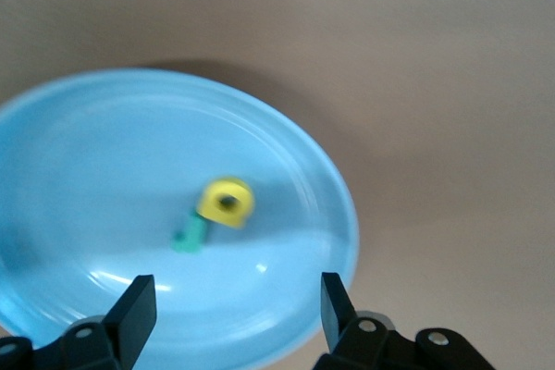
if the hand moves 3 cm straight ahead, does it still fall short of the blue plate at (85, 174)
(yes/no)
No
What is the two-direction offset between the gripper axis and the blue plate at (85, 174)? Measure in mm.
Left: 78 mm and up: 50 mm
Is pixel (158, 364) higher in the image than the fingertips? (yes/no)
No
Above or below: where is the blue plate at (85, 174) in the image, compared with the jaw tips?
Above
